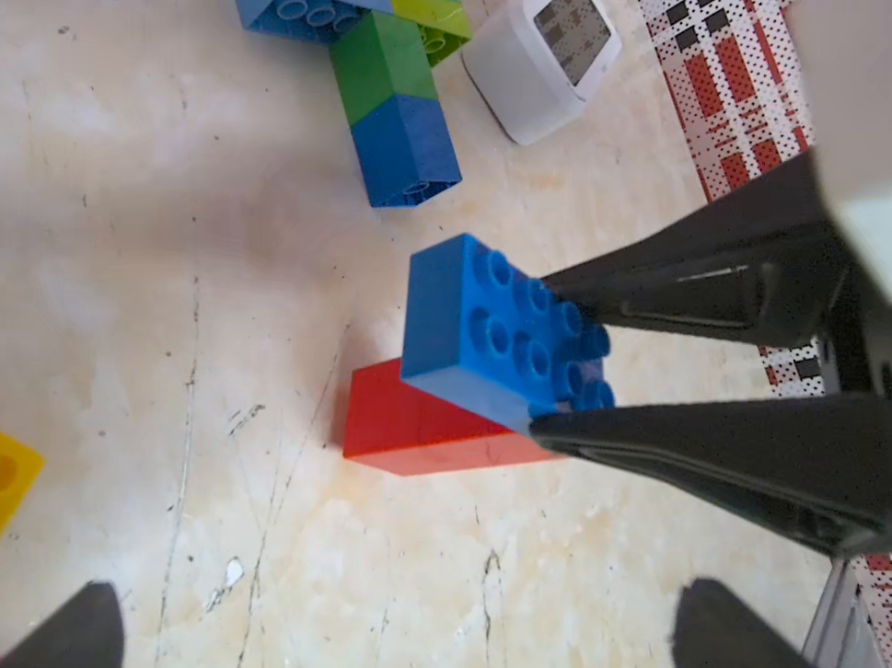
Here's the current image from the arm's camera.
end effector approach offset of the red block near (410, 434) - 9.7cm.
the red block near (410, 434) L-R distance from jaws - Right: 0.4cm.
